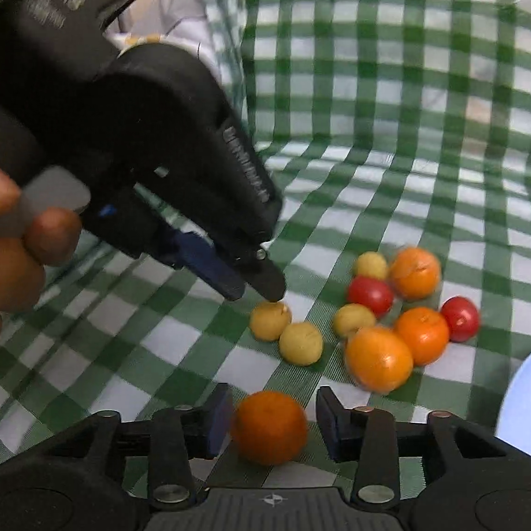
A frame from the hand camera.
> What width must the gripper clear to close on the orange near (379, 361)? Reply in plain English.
I'd put it at 36 millimeters.
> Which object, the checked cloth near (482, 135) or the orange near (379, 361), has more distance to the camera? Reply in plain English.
The checked cloth, it's more distant.
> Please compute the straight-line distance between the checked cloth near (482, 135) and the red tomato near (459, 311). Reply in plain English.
About 305 millimeters, straight-line.
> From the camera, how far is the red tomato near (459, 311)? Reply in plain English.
That's 212 millimeters.
